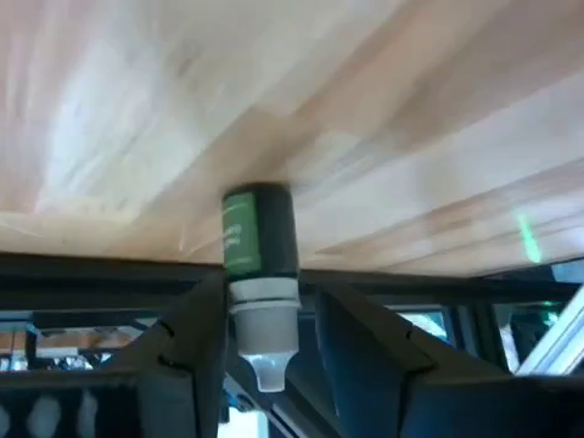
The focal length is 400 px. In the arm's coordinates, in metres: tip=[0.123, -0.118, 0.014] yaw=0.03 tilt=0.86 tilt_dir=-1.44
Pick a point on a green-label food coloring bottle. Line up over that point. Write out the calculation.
Green-label food coloring bottle: pixel (258, 245)
Where the gripper would land: (265, 208)
Error right in the picture: about -0.005 m
Error up in the picture: about 0.016 m, ignoring height (the point only appears below the landing spot because of the viewpoint)
Picture right, in the arm's axes = (cos(yaw), sin(yaw)) = (cos(0.03), sin(0.03)) = (1.000, 0.030)
Picture up, in the arm's axes = (-sin(yaw), cos(yaw)) = (-0.030, 1.000)
Move = error right * picture right + error up * picture up = -0.005 * (1.000, 0.030) + 0.016 * (-0.030, 1.000) = (-0.005, 0.016) m
Goal = tip + move = (0.123, -0.118) + (-0.005, 0.016) = (0.118, -0.102) m
Distance to move = sqrt((-0.005)^2 + 0.016^2) = 0.017 m
Lined up to begin with (within 0.02 m)? 0.017 < 0.02, so yes
